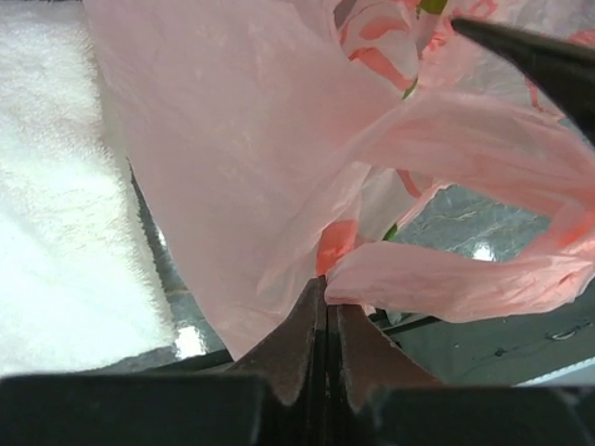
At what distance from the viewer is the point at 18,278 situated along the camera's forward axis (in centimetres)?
25.6

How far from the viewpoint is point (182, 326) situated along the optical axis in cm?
35.3

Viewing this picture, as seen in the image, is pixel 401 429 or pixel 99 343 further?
pixel 99 343

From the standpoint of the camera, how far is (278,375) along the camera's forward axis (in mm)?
79

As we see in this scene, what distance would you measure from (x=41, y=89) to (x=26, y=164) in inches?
1.35

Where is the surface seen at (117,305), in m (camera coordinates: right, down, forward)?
(-0.098, 0.045, 0.274)

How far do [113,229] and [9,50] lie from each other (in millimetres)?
92

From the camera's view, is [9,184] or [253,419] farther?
[9,184]

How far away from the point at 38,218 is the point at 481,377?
1.334 feet

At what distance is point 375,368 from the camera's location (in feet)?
0.266

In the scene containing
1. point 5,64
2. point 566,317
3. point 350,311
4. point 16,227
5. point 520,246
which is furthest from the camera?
point 566,317

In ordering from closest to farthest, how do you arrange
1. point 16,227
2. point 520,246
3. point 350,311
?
1. point 350,311
2. point 16,227
3. point 520,246

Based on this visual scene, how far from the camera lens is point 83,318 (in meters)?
0.276

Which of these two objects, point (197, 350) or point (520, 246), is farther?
point (520, 246)

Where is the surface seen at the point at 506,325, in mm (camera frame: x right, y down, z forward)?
(196, 96, 445)

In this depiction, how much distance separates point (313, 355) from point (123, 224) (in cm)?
19.6

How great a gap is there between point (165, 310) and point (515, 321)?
1.061 feet

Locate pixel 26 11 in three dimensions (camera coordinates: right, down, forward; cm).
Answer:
(-11.8, -9.3, 22.3)

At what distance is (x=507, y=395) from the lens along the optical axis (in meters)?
0.032

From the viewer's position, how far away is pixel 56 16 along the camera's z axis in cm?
22.4

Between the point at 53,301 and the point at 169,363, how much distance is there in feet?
0.403

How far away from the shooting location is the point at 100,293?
0.268 m

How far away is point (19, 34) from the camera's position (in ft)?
0.716
